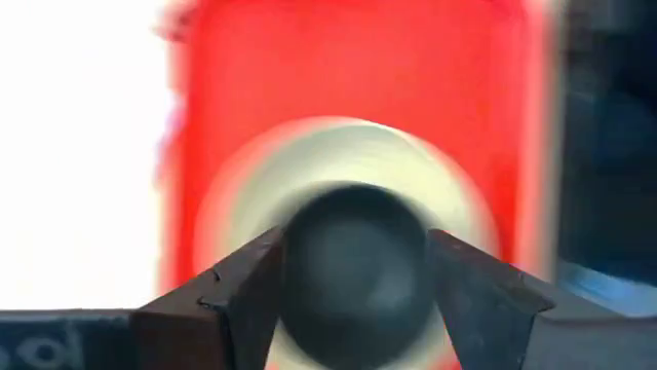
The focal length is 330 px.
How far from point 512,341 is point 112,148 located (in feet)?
1.380

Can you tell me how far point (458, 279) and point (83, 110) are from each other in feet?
1.445

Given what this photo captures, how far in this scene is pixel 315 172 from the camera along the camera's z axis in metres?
0.336

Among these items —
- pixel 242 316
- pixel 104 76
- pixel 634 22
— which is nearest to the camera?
pixel 242 316

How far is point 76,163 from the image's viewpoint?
14.71 inches

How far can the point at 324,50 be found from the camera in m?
0.344

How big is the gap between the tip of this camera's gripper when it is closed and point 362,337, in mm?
210

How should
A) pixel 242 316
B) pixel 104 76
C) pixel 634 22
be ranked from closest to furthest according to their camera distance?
pixel 242 316, pixel 634 22, pixel 104 76

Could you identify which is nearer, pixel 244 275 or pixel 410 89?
pixel 244 275

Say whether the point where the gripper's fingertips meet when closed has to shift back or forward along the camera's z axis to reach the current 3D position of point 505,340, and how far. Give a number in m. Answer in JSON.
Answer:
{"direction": "back", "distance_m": 0.043}

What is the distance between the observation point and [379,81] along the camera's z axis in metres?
0.338

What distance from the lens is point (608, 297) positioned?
31.4cm

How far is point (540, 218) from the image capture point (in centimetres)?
31.9

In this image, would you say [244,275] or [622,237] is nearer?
[244,275]

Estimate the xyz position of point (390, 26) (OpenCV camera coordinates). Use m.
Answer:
(0.061, -0.165, 0.338)

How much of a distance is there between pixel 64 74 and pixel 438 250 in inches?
18.22

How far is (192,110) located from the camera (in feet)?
1.172

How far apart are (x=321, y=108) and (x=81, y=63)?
283 mm

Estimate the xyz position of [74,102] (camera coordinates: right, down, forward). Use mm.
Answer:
(-292, -97, 375)

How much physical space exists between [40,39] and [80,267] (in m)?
0.266

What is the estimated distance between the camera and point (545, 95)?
0.319 metres

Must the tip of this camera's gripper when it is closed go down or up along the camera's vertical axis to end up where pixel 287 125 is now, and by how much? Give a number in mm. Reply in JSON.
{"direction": "up", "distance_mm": 83}

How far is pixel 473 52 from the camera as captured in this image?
1.077ft

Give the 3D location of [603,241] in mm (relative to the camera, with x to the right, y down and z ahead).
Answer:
(260, 51, 314)

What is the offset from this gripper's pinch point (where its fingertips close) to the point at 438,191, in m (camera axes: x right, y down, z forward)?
(0.094, -0.015, 0.212)

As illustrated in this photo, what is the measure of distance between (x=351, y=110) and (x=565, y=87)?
8.10 inches

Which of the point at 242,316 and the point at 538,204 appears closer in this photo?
the point at 242,316
